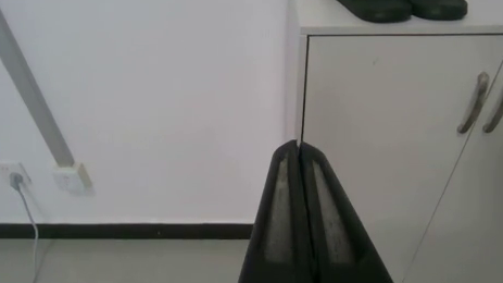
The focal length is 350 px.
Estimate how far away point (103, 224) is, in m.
1.081
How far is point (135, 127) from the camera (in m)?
0.860
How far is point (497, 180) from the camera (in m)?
0.595
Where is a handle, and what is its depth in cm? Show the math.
Position in the image: (481, 86)
Edges: (463, 133), (486, 74)
Size in the image = sqrt((486 - 463)^2 + (133 - 74)^2) = 63 px
Actual size ≈ 8.9 cm
Depth = focal length * actual size / size in the image = 350 * 8.9 / 63 = 49.4 cm
